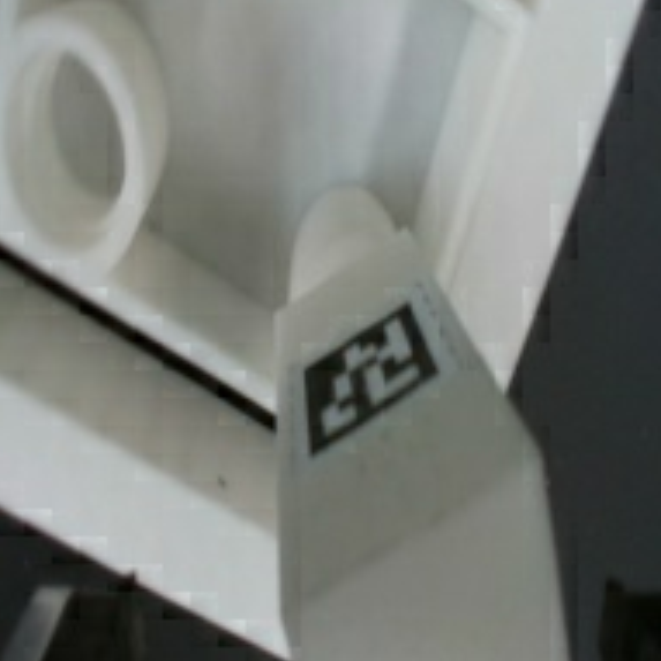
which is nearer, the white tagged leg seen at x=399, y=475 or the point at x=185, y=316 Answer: The white tagged leg seen at x=399, y=475 is nearer the lens.
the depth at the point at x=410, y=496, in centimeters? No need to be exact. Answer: The point at x=410, y=496 sits about 7 cm away.
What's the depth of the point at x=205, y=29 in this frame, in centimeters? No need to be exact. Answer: Somewhere near 14 cm.
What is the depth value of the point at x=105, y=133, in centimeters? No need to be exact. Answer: Close to 14 cm.
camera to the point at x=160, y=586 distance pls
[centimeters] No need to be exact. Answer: The depth is 15 cm.
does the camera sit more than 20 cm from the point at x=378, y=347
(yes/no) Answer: no
